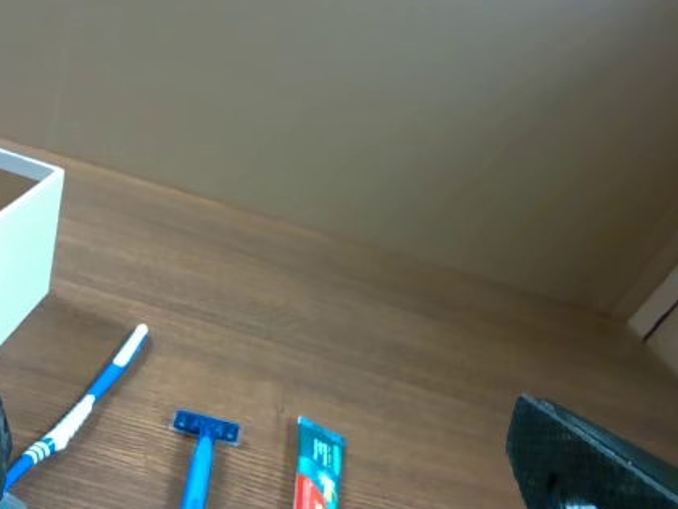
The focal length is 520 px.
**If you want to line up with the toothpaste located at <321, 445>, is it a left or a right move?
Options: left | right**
right

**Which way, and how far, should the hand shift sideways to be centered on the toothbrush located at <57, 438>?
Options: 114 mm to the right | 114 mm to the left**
114 mm to the left

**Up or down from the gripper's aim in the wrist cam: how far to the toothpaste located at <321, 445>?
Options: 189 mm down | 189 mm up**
189 mm down

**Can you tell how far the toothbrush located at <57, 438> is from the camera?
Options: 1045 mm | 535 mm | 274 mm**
274 mm

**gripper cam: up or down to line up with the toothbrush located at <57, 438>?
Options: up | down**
down

